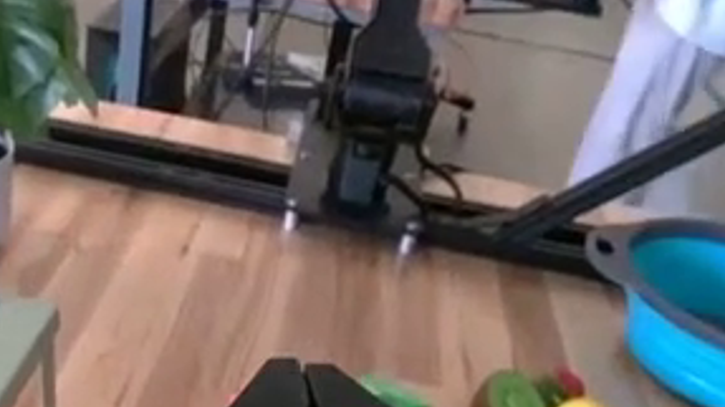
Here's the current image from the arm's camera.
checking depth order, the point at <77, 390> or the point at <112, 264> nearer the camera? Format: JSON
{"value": "point at <77, 390>"}
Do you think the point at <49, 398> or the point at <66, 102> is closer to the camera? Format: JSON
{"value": "point at <49, 398>"}
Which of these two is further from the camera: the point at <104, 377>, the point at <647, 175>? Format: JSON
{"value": "point at <647, 175>"}
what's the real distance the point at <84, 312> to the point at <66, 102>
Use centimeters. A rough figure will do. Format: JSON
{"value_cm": 16}
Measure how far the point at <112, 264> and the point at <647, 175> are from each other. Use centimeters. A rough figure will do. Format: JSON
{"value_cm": 45}
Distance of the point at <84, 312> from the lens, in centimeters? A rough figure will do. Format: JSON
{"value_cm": 58}
